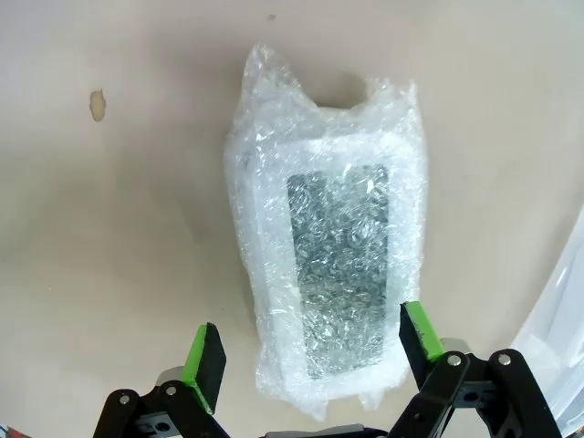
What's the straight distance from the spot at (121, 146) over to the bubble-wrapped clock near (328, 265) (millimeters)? 120 mm.
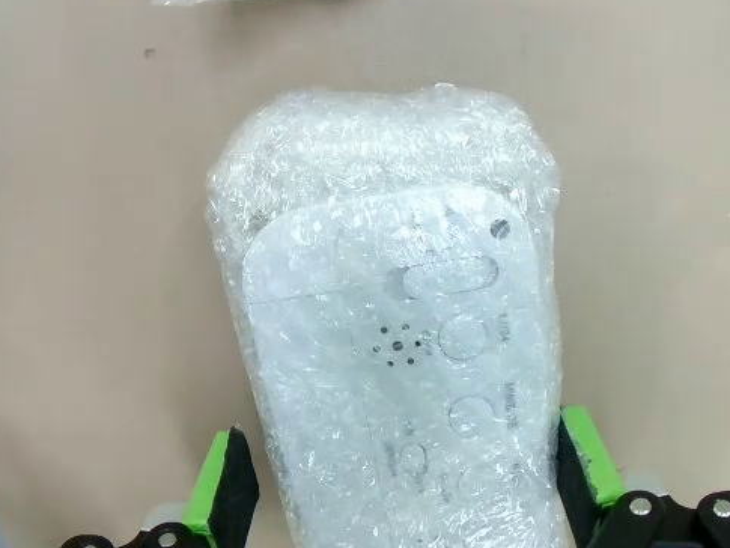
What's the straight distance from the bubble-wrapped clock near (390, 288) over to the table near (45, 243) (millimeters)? 145 mm.
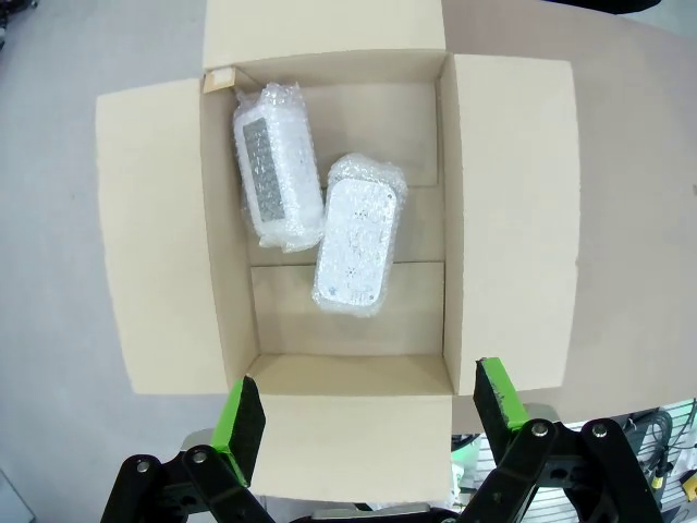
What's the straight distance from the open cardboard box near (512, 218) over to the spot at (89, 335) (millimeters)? 820 mm.
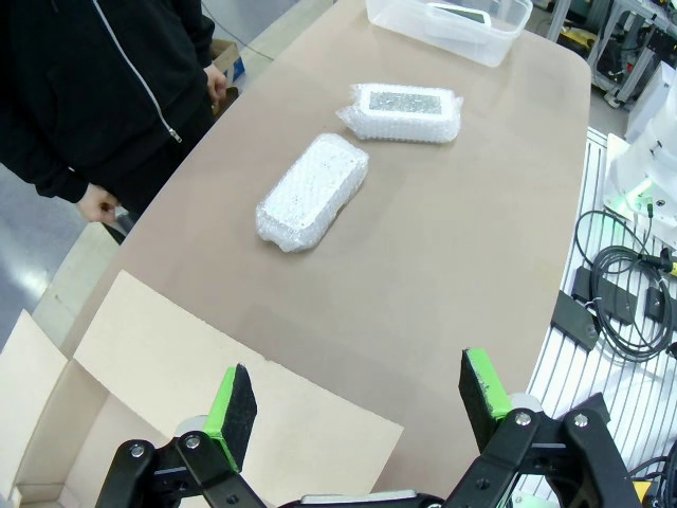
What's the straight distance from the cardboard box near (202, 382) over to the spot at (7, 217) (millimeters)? 2209 mm.
